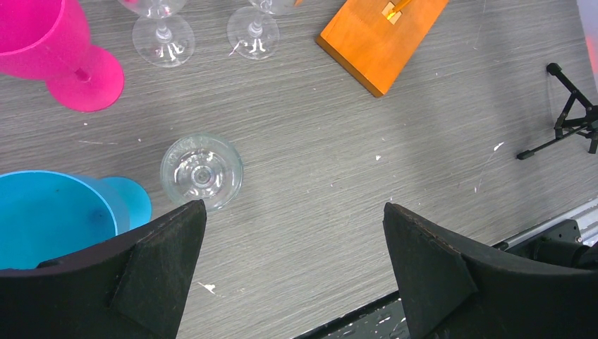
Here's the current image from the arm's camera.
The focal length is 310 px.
Prompt: Along the viewing direction, how far away is the blue cup? Round it.
Response: 9 inches.

Prompt: The gripper must shift which way to line up with the blue cup, left or right?
Response: Left.

Prompt: For alignment with the pink goblet, what lateral step should the arm take? Round it.
Response: 6 inches to the left.

